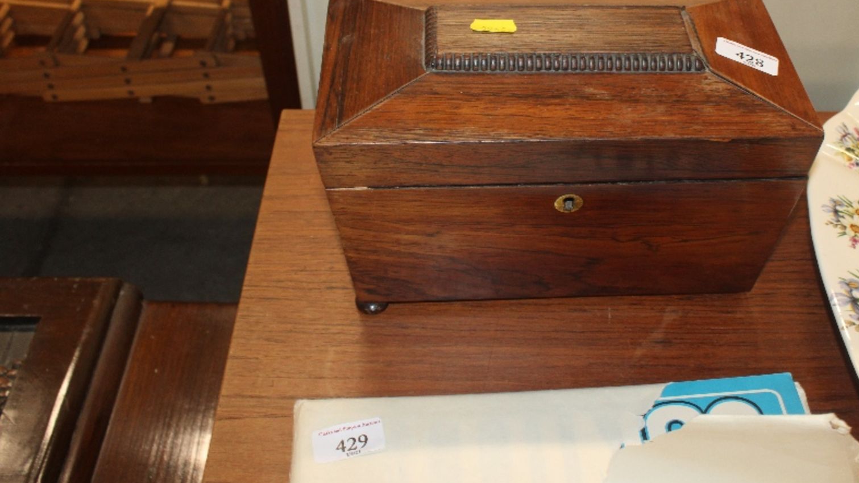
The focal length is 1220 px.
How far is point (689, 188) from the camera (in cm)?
73.3
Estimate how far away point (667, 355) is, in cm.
78.6
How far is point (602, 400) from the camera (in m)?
0.757
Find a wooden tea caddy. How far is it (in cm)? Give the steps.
Position in the image: (559, 145)
Edge pixels: (314, 145), (821, 137)
Size in the image = √((821 - 314)² + (145 - 137)²) = 507 px
True size ≈ 30.5 cm
Depth = focal length · true size / size in the image = 1220 · 30.5 / 507 = 73.4 cm
